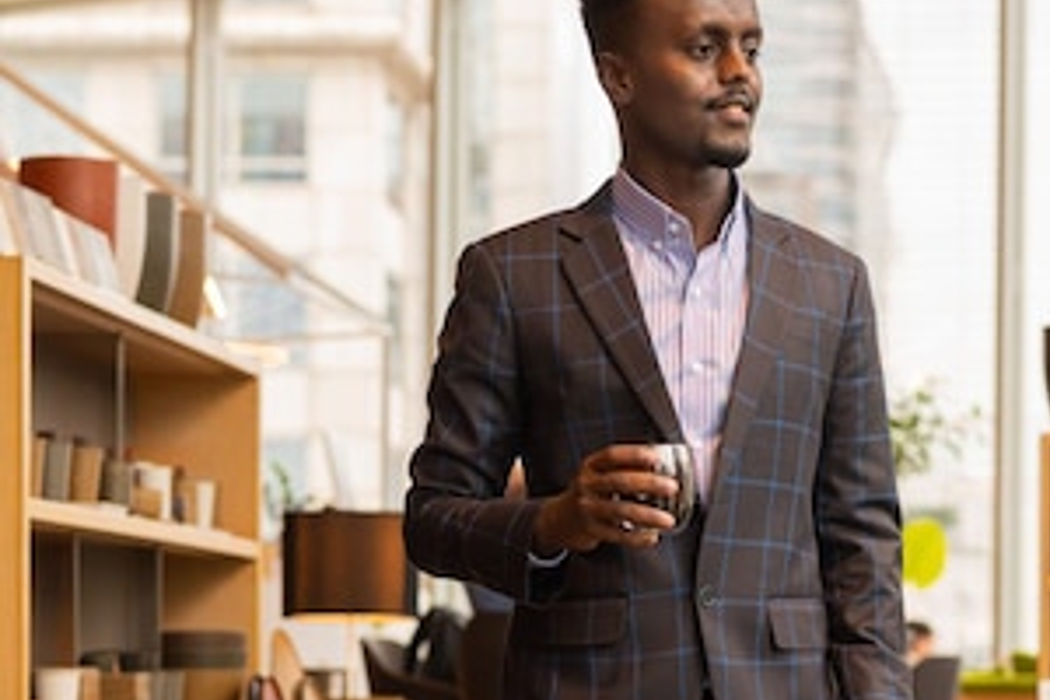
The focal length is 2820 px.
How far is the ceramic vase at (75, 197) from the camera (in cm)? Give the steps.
Edge pixels: (18, 163), (118, 226)
Real size ≈ 20.9 cm
Size in pixels = √((118 - 18)² + (226 - 163)²) = 118 px
Depth = focal length · real size / size in pixels = 2820 · 20.9 / 118 = 499.5 cm
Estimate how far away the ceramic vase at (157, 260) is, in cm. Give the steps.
Edge pixels: (165, 193), (151, 311)
Real size ≈ 22.2 cm
Size in pixels = √((165 - 151)² + (311 - 193)²) = 119 px
Depth = focal length · real size / size in pixels = 2820 · 22.2 / 119 = 526.1 cm
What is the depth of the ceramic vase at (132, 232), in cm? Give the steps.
Edge pixels: (132, 171), (128, 296)
Real size ≈ 22.9 cm
Size in pixels = √((132 - 128)² + (296 - 171)²) = 125 px
Depth = focal length · real size / size in pixels = 2820 · 22.9 / 125 = 516.6 cm
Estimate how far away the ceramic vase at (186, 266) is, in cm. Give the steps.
Edge pixels: (198, 205), (185, 326)
Real size ≈ 23.2 cm
Size in pixels = √((198 - 185)² + (326 - 205)²) = 122 px
Depth = focal length · real size / size in pixels = 2820 · 23.2 / 122 = 536.3 cm
